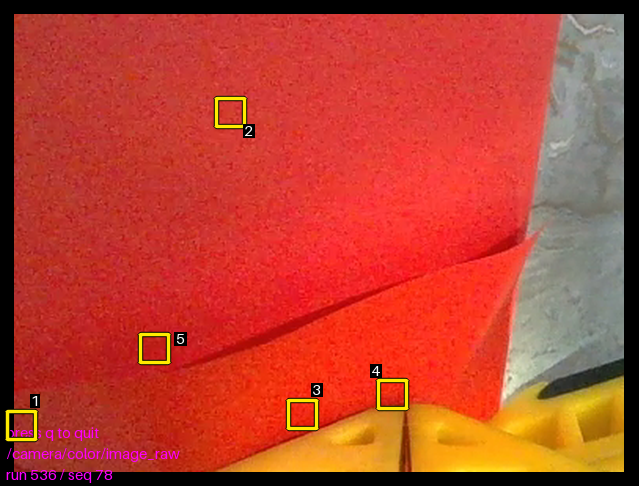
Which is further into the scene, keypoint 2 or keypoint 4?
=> keypoint 4
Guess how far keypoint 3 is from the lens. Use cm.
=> 8.2cm
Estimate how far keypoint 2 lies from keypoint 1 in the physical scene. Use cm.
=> 3.8cm
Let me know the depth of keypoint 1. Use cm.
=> 6.5cm
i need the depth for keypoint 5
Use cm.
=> 7.3cm
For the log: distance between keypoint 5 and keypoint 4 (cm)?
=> 3.7cm
